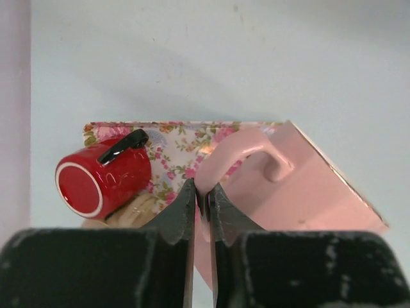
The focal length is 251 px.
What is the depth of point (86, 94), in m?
0.348
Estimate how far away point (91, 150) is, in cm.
29.0
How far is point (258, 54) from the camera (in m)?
0.257
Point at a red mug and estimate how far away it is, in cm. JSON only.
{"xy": [103, 176], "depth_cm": 27.5}
